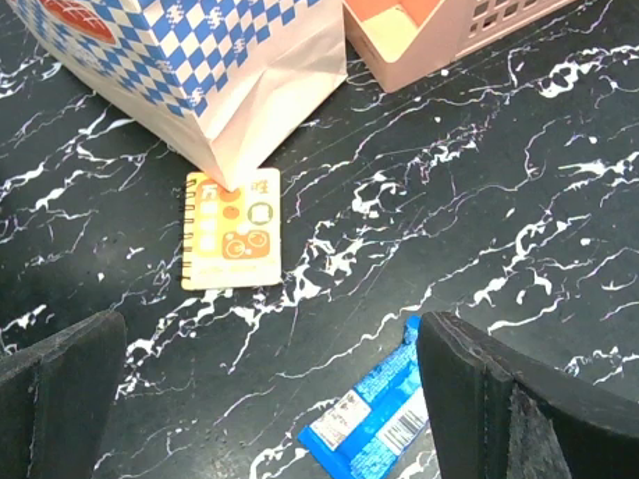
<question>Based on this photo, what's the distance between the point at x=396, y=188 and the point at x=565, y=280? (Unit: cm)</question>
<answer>14.8</answer>
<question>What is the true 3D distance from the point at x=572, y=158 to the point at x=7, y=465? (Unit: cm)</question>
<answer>46.0</answer>
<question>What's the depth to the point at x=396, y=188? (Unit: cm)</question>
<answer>45.7</answer>
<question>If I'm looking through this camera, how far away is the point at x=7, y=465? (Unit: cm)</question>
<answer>8.3</answer>
